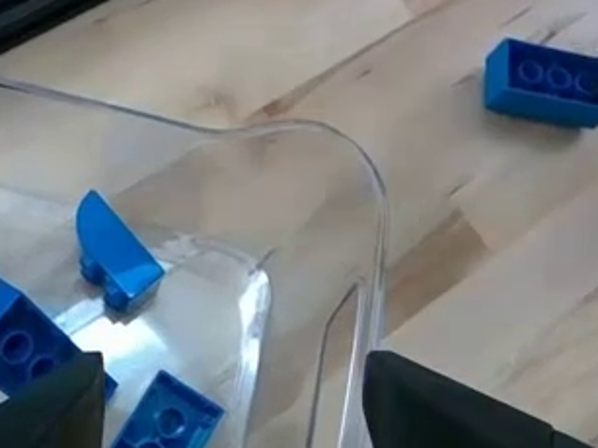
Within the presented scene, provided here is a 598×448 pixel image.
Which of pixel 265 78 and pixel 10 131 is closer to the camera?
pixel 10 131

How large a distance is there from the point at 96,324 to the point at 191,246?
0.194 feet

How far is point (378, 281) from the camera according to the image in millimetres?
319

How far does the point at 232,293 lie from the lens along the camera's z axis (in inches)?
11.76

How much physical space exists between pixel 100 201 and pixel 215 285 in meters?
0.07

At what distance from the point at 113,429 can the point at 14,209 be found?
11.2 centimetres

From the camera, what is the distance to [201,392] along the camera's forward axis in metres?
0.28

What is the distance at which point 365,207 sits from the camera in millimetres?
335

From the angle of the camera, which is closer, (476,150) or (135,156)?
(135,156)

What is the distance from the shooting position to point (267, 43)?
351 millimetres

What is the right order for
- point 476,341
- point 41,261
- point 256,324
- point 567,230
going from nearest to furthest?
point 41,261, point 256,324, point 476,341, point 567,230

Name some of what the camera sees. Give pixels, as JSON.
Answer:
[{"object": "clear container", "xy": [131, 172]}]

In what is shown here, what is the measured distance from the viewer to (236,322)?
0.29 meters

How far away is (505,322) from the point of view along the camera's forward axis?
336 mm

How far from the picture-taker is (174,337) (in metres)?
0.28

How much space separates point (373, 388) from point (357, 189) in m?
0.24

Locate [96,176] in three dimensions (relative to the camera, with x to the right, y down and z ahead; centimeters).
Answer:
(-9.8, -2.4, 29.8)

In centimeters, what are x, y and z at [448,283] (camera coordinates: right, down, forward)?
(7.3, 3.1, 33.5)
